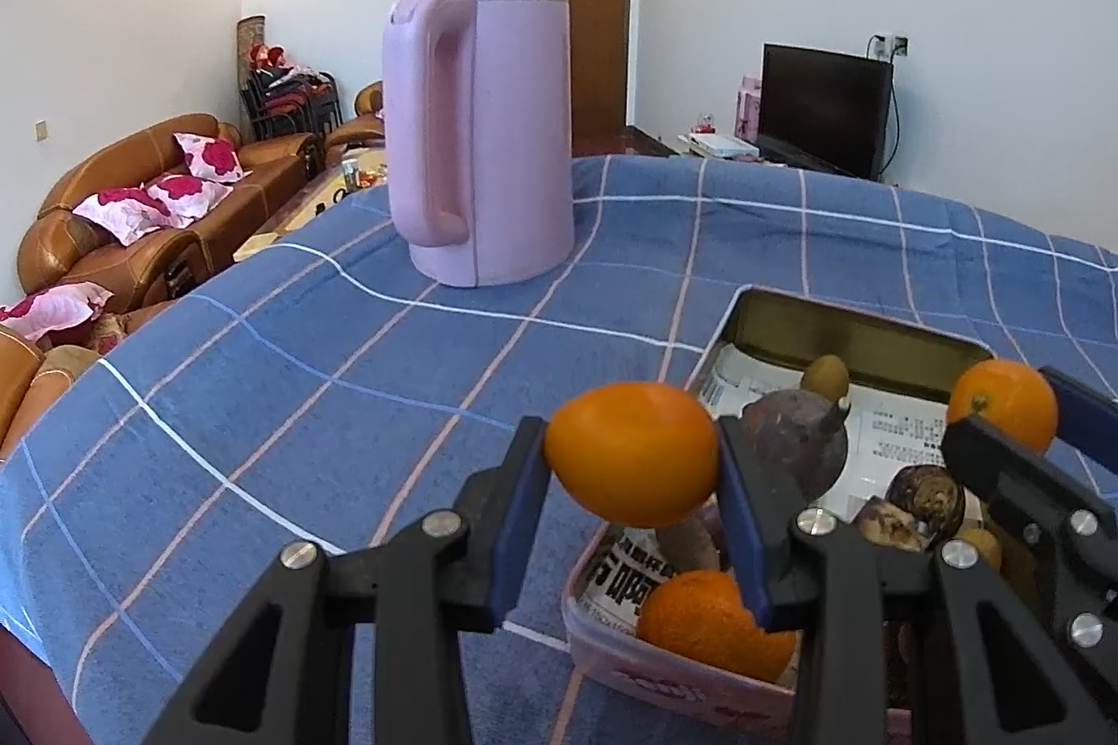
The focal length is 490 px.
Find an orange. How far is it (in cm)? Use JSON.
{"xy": [632, 450], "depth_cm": 9.6}
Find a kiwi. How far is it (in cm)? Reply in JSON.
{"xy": [824, 378], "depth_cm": 22.9}
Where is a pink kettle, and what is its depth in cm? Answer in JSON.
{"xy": [475, 58], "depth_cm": 26.7}
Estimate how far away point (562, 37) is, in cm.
30.8
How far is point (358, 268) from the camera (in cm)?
33.3
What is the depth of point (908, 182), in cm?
149.0
